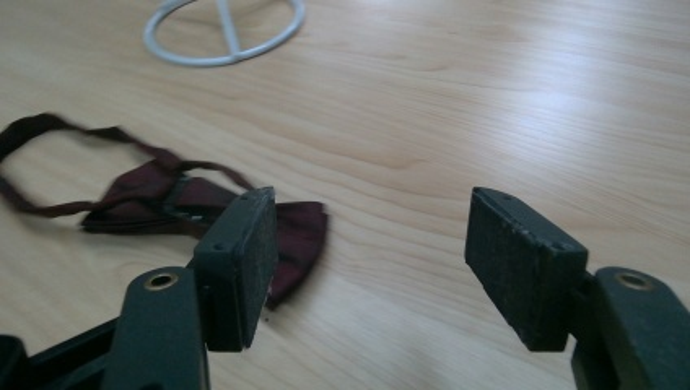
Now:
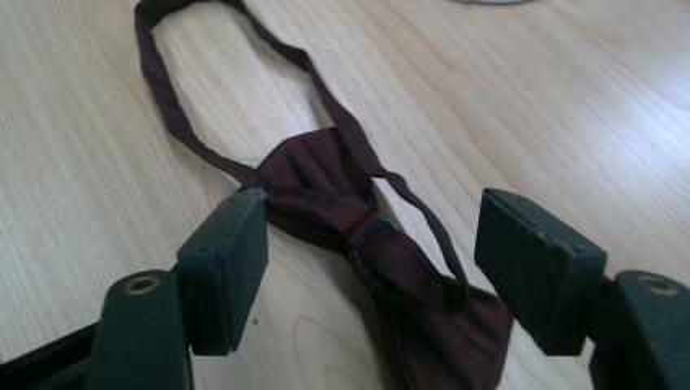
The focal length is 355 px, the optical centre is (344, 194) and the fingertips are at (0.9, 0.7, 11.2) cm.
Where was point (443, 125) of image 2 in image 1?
[242, 131]
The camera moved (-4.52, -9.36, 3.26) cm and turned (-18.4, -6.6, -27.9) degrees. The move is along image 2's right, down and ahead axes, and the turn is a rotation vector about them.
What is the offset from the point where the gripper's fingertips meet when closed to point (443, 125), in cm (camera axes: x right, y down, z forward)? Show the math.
Match in image 1: (242, 131)
Lens distortion: small
Corrected for the turn = (242, 131) rotated by (18.4, 6.6, 27.9) degrees = (348, -28)
Parallax in y = -28 - 125 = -153 px
Pixels from centre = -28 - 194 = -222 px
Depth = (focal length * move down - pixels from centre * move ahead) / parallax = (355 * (-9.36) - (-222) * 3.26) / (-153) = (-3322.8 - (-723.72)) / (-153) = -2599.08 / (-153) = 17.0 cm
Right of the camera = (x - centre x) * depth / focal length = (443 - 344) * 17.0 / 355 = 4.7 cm
Down from the camera = (y - centre y) * depth / focal length = (125 - 194) * 17.0 / 355 = -3.3 cm
From the fingertips = (right, down, depth) - fingertips = (4.7, -3.3, 17.0) - (0.9, 0.7, 11.2) = (3.8, -4.0, 5.8) cm
Would closing now pinch that exact spot? no
